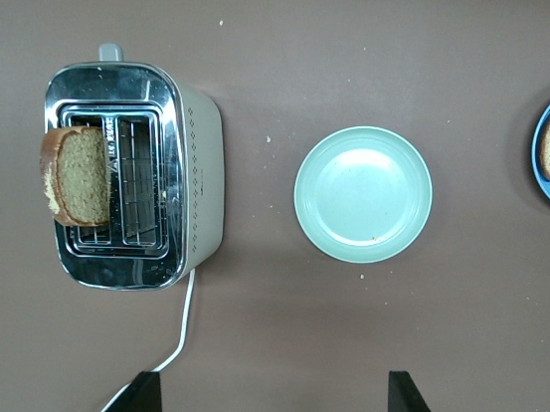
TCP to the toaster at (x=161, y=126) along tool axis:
25.5cm
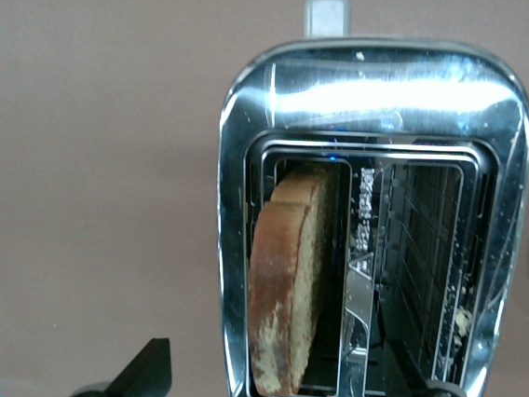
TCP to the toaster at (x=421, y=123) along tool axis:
0.6cm
